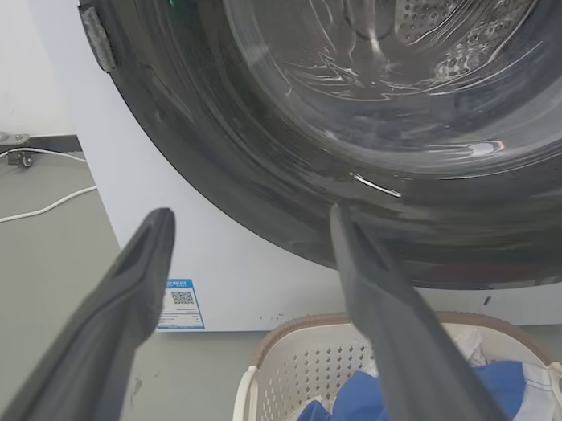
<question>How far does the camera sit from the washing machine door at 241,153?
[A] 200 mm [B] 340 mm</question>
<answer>[B] 340 mm</answer>
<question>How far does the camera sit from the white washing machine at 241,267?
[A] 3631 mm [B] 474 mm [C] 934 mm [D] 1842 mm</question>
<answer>[B] 474 mm</answer>
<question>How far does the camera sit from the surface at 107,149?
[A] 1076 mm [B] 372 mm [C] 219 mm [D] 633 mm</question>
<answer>[B] 372 mm</answer>
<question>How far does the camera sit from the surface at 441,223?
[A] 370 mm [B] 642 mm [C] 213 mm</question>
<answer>[A] 370 mm</answer>
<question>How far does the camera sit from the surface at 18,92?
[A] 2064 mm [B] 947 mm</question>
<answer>[B] 947 mm</answer>
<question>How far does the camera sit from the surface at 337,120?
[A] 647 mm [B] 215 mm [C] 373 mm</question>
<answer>[C] 373 mm</answer>
